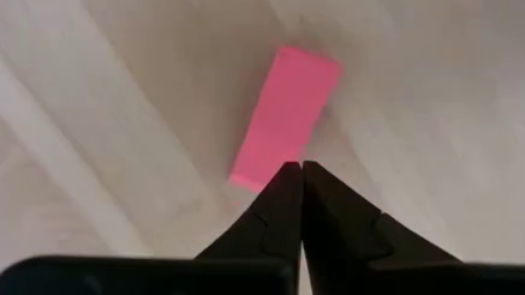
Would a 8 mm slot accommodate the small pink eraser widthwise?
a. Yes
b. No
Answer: b.
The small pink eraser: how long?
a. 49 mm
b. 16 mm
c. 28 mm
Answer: a.
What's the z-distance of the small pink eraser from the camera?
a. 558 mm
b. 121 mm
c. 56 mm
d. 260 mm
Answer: b.
